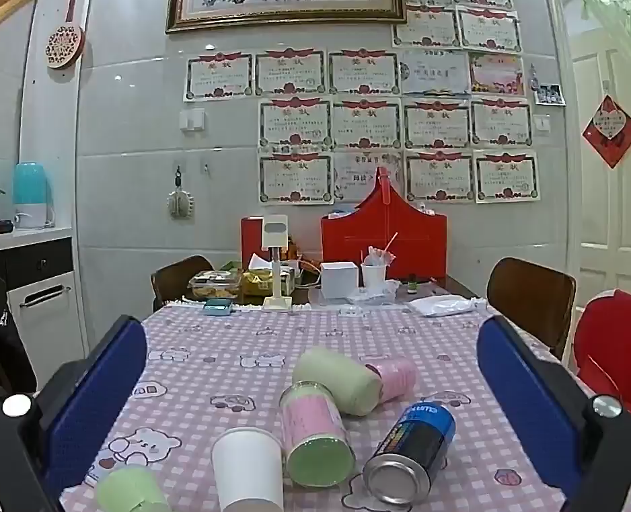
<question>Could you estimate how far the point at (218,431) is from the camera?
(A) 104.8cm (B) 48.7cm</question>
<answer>B</answer>
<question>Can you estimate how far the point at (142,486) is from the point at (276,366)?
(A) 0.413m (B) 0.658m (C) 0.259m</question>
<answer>A</answer>
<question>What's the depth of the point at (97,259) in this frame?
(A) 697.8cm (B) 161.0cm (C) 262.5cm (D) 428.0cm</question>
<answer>B</answer>
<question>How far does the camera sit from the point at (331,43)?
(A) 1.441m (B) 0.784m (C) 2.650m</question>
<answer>A</answer>
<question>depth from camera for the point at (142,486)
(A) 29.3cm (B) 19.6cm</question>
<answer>A</answer>
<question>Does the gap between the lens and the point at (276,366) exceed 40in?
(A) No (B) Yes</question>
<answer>A</answer>
